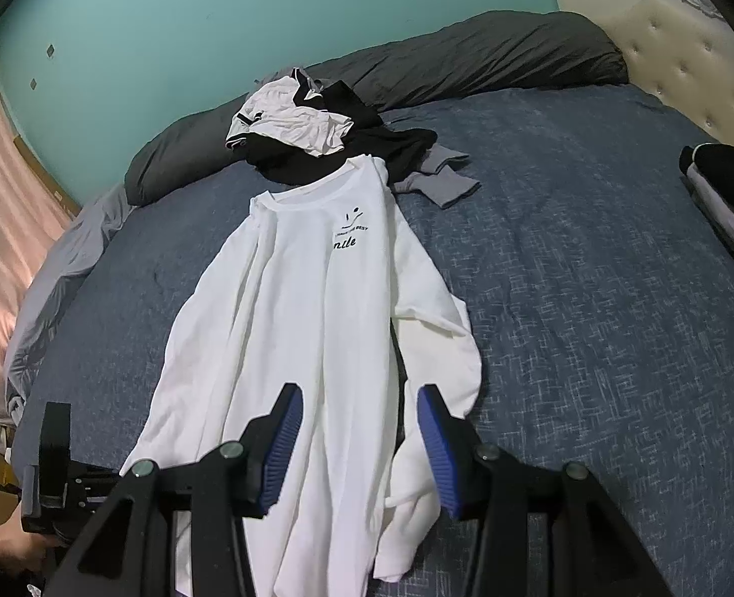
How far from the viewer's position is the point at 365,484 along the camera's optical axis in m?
0.19

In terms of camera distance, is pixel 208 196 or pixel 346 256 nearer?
pixel 346 256

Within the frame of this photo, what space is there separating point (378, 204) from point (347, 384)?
0.22m

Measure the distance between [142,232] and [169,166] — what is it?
0.24 m

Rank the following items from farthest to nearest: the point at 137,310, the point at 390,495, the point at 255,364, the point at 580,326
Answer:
the point at 137,310 > the point at 255,364 > the point at 580,326 > the point at 390,495

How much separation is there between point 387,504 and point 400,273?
0.22m

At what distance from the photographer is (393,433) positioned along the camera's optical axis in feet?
0.72

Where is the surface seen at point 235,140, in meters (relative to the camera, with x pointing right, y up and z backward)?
(-0.360, 0.442, -0.725)

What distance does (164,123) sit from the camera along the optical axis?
3.164ft

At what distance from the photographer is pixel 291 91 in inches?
26.51

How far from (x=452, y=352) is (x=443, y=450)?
174mm

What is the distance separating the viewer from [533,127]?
47.0 centimetres

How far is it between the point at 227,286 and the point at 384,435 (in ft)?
1.01

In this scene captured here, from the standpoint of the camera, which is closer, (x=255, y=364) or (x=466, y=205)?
(x=255, y=364)

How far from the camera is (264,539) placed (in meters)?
0.17

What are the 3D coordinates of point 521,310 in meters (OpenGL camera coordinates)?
(0.146, -0.010, -0.267)

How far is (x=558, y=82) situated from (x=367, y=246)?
0.74 m

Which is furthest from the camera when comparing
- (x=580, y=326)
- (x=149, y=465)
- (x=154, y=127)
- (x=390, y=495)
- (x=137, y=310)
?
(x=154, y=127)

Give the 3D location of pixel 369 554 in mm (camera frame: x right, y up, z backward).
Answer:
(2, -169, -154)

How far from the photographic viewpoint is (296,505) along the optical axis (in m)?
0.19

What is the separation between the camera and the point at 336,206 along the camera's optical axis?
432mm

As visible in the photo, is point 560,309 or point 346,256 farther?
point 346,256

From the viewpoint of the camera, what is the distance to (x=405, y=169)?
443 mm
